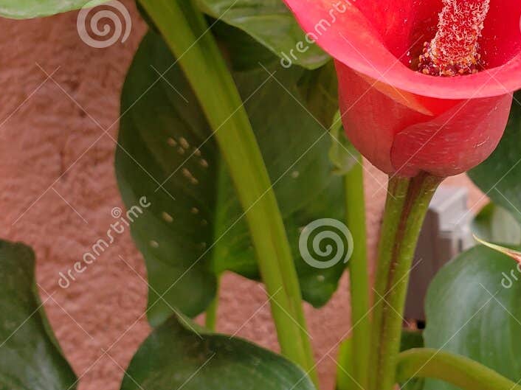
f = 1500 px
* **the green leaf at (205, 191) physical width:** 10.1cm
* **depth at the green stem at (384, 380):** 41.8cm
